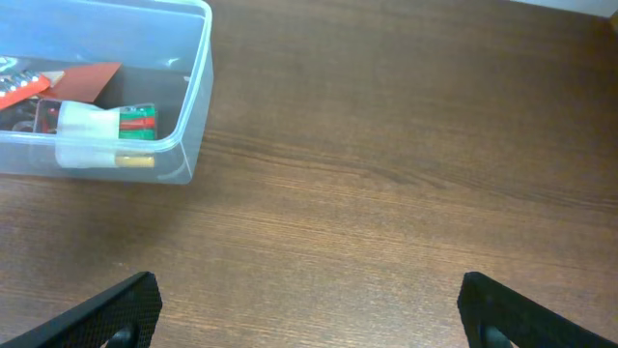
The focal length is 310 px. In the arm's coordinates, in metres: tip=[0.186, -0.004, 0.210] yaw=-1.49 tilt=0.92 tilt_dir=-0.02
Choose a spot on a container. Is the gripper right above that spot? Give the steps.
Container: at (149, 34)
Where the gripper would land: (275, 322)
Gap right in the image: about -0.166 m
Gap up in the image: about 0.297 m
Image right, in the arm's axes = (cos(yaw), sin(yaw)) = (cos(-1.49), sin(-1.49)) = (0.081, -0.997)
Image up, in the arm's axes = (-sin(yaw), cos(yaw)) = (0.997, 0.081)
Move = gap right * image right + gap up * image up = -0.166 * (0.081, -0.997) + 0.297 * (0.997, 0.081) = (0.283, 0.190) m
New position = tip + move = (0.186, -0.004) + (0.283, 0.190) = (0.469, 0.186) m
Distance to move = sqrt(0.283^2 + 0.190^2) = 0.341 m
Lined up (within 0.02 m)? 0.341 >= 0.02, so no
